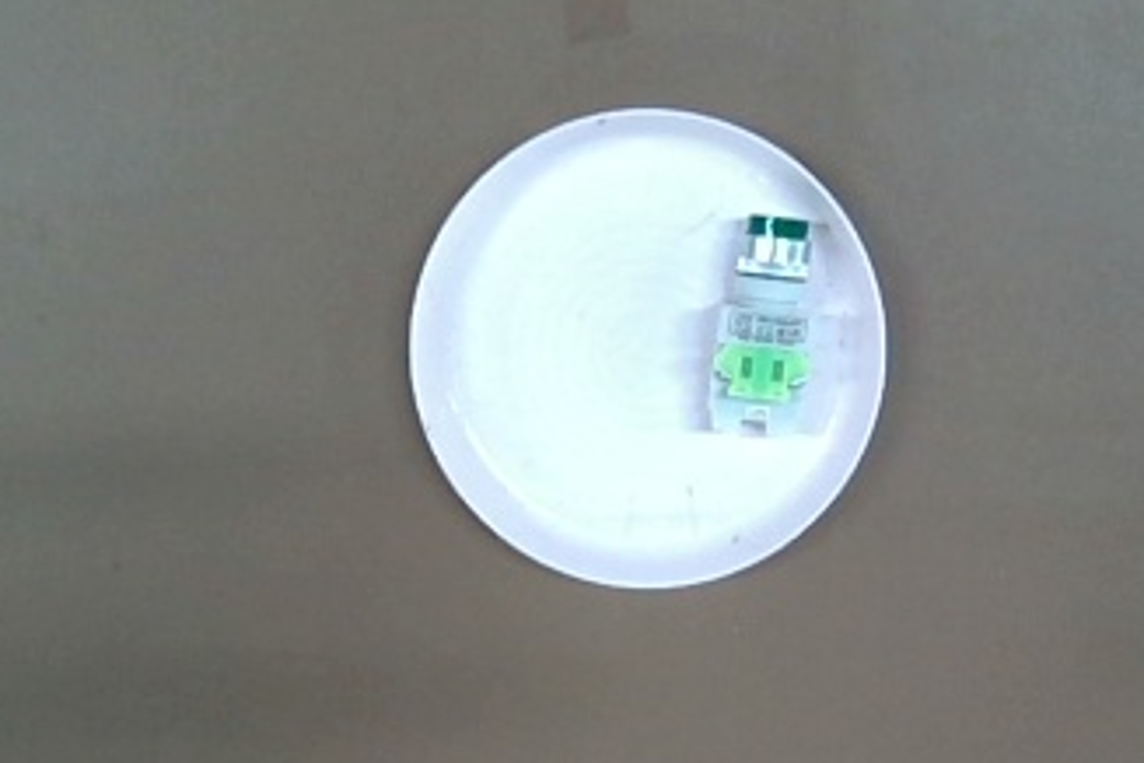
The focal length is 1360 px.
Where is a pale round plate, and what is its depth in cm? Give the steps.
Pixel: (575, 271)
Opposite edges: (647, 110), (647, 586)
Size in the image = 586 - 110 = 476 px
True size ≈ 18.6 cm
Depth = focal length · true size / size in the image = 1360 · 18.6 / 476 = 53.1 cm
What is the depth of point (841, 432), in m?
0.540
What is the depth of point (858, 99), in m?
0.518
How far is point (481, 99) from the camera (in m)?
0.519
